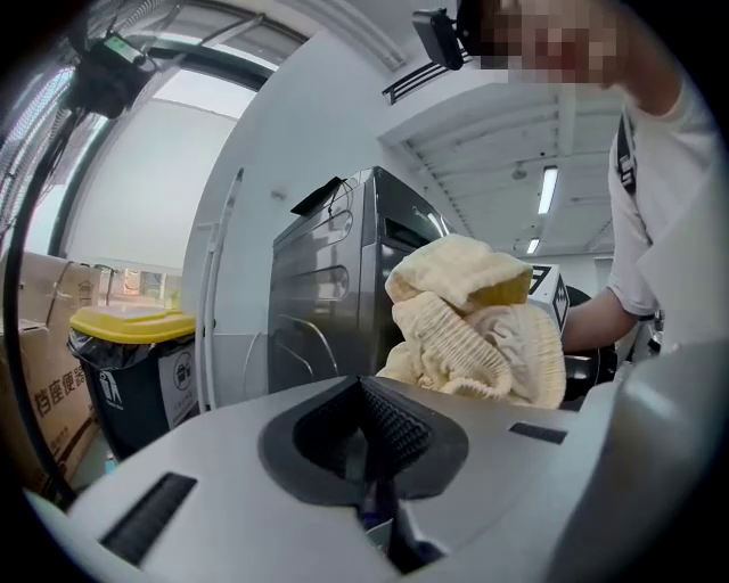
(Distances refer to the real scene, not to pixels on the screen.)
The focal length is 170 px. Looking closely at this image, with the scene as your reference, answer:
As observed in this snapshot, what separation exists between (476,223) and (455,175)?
1.455 metres

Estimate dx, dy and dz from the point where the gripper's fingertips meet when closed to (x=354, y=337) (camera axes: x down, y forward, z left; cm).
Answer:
(0.9, 11.7, 1.6)

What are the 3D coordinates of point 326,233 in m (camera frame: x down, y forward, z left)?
(-0.106, 0.306, 0.064)

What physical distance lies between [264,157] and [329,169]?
1.434 ft

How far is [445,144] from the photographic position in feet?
4.763

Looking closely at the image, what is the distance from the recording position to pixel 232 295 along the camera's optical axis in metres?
0.648

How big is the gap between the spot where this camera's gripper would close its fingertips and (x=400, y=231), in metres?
0.191

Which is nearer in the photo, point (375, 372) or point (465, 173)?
point (375, 372)

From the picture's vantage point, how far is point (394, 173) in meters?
1.555

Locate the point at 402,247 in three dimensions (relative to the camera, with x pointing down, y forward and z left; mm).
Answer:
(-61, 231, -58)

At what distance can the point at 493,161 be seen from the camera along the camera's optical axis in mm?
1473

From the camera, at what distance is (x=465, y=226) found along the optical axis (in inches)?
121.21

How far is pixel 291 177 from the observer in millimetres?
832

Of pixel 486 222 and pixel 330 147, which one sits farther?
pixel 486 222

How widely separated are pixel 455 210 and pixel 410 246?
3.163 metres

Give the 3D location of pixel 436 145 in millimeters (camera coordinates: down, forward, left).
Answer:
(-1650, 1499, -853)

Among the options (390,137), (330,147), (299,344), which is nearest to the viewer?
(299,344)

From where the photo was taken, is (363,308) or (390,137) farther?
(390,137)

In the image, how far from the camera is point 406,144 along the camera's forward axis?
156.4cm

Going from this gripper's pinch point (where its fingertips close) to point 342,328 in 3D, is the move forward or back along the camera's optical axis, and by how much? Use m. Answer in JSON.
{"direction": "forward", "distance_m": 0.139}

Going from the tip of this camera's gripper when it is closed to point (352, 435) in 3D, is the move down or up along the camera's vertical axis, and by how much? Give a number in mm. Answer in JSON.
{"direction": "down", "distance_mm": 38}

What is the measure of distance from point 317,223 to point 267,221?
23.44 inches

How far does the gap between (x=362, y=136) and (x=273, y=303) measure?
5.429 feet

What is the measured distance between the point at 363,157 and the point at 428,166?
1.133 m

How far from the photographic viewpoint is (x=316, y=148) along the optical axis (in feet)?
3.072

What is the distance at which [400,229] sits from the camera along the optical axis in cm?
23.4

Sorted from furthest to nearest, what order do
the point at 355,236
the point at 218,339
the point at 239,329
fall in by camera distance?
the point at 239,329, the point at 218,339, the point at 355,236
